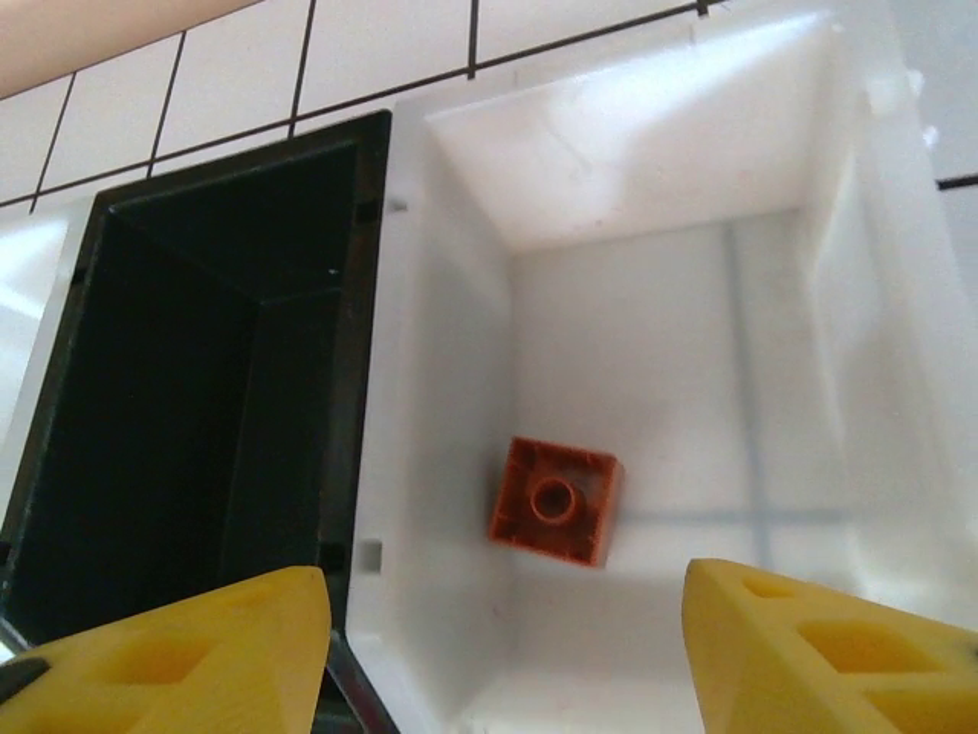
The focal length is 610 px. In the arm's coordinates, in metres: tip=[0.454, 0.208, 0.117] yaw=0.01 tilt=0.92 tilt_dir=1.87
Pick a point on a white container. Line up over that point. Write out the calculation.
White container: pixel (858, 306)
Going straight down, the gripper lands at: (621, 609)
Offset right in the picture ≈ 0.070 m
Offset up in the picture ≈ 0.062 m
Picture right, in the arm's axes = (cos(yaw), sin(yaw)) = (cos(0.01), sin(0.01)) = (1.000, 0.010)
Picture up, in the arm's axes = (-sin(yaw), cos(yaw)) = (-0.010, 1.000)
Move = offset right × picture right + offset up × picture up = 0.070 × (1.000, 0.010) + 0.062 × (-0.010, 1.000) = (0.069, 0.063) m
New position = tip + move = (0.454, 0.208) + (0.069, 0.063) = (0.523, 0.271) m
Distance to move = √(0.069² + 0.063²) = 0.093 m
Already lined up (within 0.02 m)? 0.093 ≥ 0.02, so no
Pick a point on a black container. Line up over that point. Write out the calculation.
Black container: pixel (199, 396)
Going straight down, the gripper lands at: (621, 609)
Offset right in the picture ≈ -0.149 m
Offset up in the picture ≈ 0.080 m
Picture right, in the arm's axes = (cos(yaw), sin(yaw)) = (cos(0.01), sin(0.01)) = (1.000, 0.010)
Picture up, in the arm's axes = (-sin(yaw), cos(yaw)) = (-0.010, 1.000)
Move = offset right × picture right + offset up × picture up = -0.149 × (1.000, 0.010) + 0.080 × (-0.010, 1.000) = (-0.150, 0.079) m
New position = tip + move = (0.454, 0.208) + (-0.150, 0.079) = (0.304, 0.287) m
Distance to move = √((-0.150)² + 0.079²) = 0.170 m
Already lined up (within 0.02 m)? 0.170 ≥ 0.02, so no
